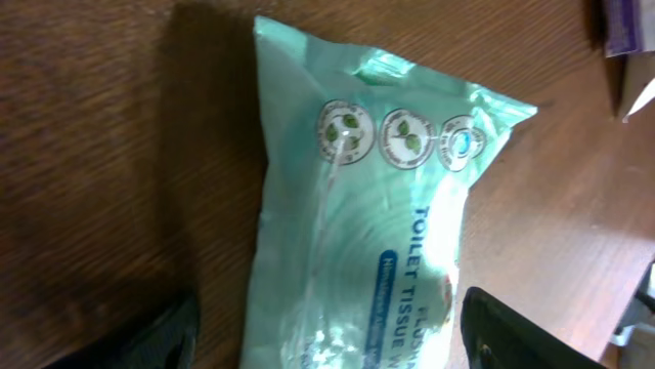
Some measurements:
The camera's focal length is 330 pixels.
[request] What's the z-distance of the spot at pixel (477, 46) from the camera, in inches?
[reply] 6.2 inches
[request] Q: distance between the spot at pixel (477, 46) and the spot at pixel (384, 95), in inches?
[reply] 4.3 inches
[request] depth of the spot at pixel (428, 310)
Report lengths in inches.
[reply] 3.5 inches
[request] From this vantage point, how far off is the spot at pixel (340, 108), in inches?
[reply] 2.8 inches
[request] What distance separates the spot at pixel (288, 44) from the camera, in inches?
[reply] 3.1 inches
